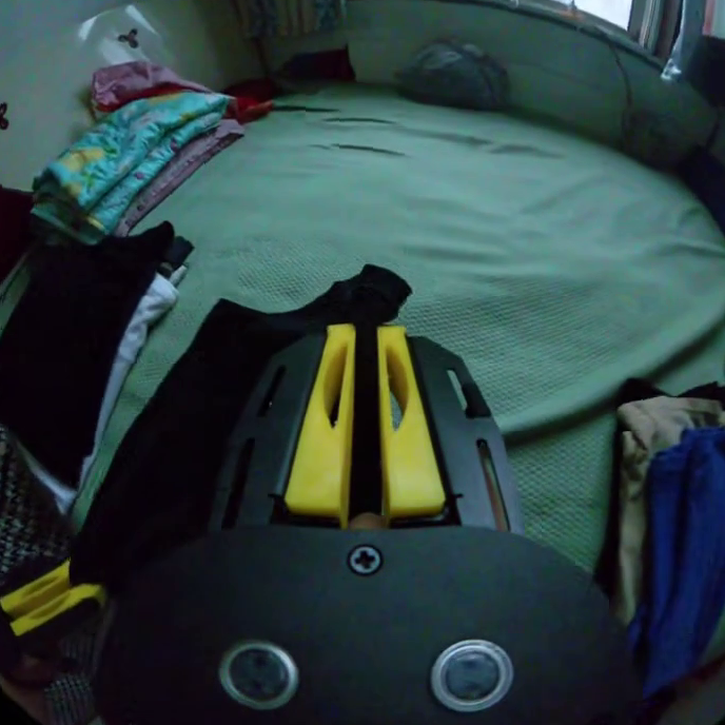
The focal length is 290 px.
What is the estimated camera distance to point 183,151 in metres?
0.55

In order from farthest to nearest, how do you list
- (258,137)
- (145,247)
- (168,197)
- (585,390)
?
(258,137), (168,197), (145,247), (585,390)

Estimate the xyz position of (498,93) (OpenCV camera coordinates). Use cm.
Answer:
(49.2, -97.2, 71.4)

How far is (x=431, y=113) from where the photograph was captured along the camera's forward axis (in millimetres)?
711

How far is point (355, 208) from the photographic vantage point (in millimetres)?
455

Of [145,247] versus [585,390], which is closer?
[585,390]

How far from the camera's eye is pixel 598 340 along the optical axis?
315 millimetres

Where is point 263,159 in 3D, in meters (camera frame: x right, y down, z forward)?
(-0.248, -0.486, 0.590)

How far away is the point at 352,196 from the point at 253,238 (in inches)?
7.52

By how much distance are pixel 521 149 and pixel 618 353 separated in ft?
2.13

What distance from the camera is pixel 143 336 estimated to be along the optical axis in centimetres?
33.7

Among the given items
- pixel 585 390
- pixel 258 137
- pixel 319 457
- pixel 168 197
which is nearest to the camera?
pixel 319 457

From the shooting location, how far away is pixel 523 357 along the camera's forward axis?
321 mm

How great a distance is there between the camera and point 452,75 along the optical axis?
2.220 ft

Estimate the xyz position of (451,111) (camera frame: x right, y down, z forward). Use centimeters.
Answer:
(29.2, -83.6, 73.2)

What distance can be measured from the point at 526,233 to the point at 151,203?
803mm

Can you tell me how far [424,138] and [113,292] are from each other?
2.471 feet

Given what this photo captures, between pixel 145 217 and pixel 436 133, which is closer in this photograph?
pixel 145 217

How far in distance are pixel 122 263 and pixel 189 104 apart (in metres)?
0.56

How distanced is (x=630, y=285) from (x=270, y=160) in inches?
31.24

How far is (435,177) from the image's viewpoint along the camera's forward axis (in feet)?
1.65

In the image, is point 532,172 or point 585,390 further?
point 532,172

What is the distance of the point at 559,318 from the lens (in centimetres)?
33.6
